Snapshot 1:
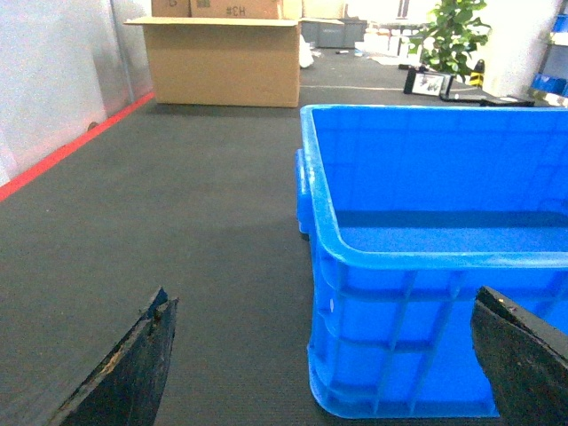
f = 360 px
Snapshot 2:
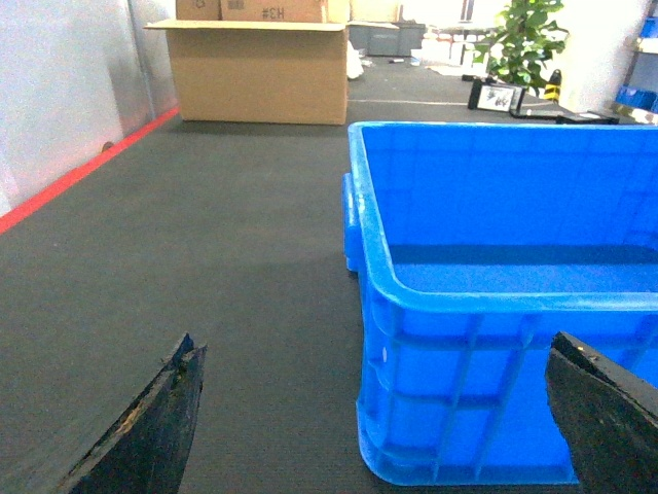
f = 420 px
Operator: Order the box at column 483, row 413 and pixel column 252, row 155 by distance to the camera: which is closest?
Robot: The box at column 483, row 413.
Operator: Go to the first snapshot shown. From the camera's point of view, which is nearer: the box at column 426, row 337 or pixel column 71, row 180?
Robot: The box at column 426, row 337.
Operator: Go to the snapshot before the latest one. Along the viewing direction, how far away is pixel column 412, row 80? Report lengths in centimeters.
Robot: 132.4 centimetres.
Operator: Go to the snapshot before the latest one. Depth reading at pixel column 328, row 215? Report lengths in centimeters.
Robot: 23.4 centimetres.
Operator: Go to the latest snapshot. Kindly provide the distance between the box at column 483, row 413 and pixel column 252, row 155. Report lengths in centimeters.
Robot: 77.2 centimetres.
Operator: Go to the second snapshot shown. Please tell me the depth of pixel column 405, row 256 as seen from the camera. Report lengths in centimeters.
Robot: 52.7 centimetres.
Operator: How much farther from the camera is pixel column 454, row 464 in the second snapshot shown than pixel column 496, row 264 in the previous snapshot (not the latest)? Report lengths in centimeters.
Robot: 8.2 centimetres.
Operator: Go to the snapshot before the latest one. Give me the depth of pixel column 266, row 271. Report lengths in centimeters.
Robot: 44.2 centimetres.
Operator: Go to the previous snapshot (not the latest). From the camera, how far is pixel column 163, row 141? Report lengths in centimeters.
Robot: 84.9 centimetres.
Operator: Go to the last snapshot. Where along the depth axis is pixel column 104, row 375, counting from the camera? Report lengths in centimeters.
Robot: 36.9 centimetres.
